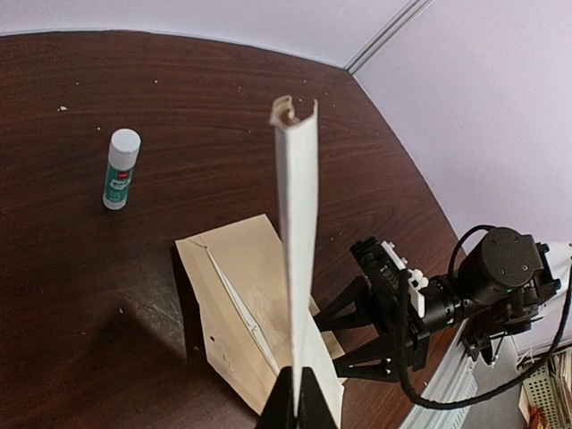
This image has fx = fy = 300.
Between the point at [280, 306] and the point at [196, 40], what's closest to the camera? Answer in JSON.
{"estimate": "point at [280, 306]"}
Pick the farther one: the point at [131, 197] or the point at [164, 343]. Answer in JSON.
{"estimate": "point at [131, 197]"}
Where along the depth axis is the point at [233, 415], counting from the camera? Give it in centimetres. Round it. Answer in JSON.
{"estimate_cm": 23}
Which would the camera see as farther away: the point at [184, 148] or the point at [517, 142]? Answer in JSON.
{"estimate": "point at [517, 142]"}
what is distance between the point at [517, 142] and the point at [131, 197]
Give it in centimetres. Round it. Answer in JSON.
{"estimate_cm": 80}
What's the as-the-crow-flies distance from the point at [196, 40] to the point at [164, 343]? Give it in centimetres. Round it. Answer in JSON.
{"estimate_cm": 49}
